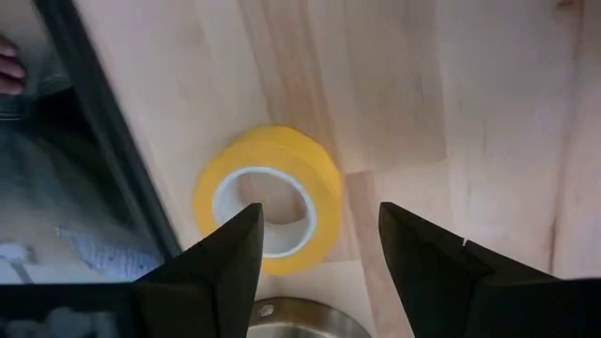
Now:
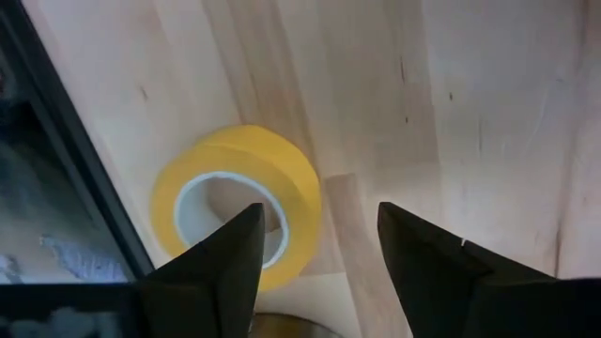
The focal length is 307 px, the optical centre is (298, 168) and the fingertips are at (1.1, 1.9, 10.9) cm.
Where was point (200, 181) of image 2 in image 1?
[238, 176]
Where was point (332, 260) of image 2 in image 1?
[350, 248]
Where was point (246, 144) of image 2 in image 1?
[278, 142]
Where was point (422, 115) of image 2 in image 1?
[433, 121]
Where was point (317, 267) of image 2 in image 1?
[337, 254]
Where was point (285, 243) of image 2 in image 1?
[310, 231]
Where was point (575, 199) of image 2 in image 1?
[568, 198]
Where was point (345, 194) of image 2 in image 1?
[363, 188]
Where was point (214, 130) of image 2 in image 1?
[248, 129]
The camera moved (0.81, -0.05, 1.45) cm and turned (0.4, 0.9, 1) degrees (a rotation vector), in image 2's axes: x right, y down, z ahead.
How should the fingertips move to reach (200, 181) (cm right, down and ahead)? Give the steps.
Match in image 1: (238, 176)
Lens distortion: small
Corrected for the turn = (238, 176) rotated by (-0.4, -0.9, -1) degrees = (233, 179)
Disparity in x = 233 − 200 = 33 px
Pixels from centre = 233 − 298 = -65 px
Depth = (focal length × move right − pixels from centre × move ahead) / disparity = (307 × 0.81 − (-65) × 1.45) / 33 = (248.67 − (-94.25)) / 33 = 342.92 / 33 = 10.4 cm
Right of the camera = (x − centre x) × depth / focal length = (200 − 298) × 10.4 / 307 = -3.3 cm
Down from the camera = (y − centre y) × depth / focal length = (181 − 168) × 10.4 / 307 = 0.4 cm
From the fingertips = (right, down, depth) − fingertips = (-3.3, 0.4, 10.4) − (1.1, 1.9, 10.9) = (-4.4, -1.5, -0.5) cm
Between the fingers? maybe
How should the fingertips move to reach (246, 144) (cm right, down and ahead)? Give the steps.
Match in image 1: (278, 142)
Lens distortion: small
Corrected for the turn = (278, 142) rotated by (-0.4, -0.9, -1) degrees = (273, 145)
Disparity in x = 273 − 246 = 27 px
Pixels from centre = 273 − 298 = -25 px
Depth = (focal length × move right − pixels from centre × move ahead) / disparity = (307 × 0.81 − (-25) × 1.45) / 27 = (248.67 − (-36.25)) / 27 = 284.92 / 27 = 10.6 cm
Right of the camera = (x − centre x) × depth / focal length = (246 − 298) × 10.6 / 307 = -1.8 cm
Down from the camera = (y − centre y) × depth / focal length = (144 − 168) × 10.6 / 307 = -0.8 cm
From the fingertips = (right, down, depth) − fingertips = (-1.8, -0.8, 10.6) − (1.1, 1.9, 10.9) = (-2.9, -2.7, -0.3) cm
Between the fingers? no
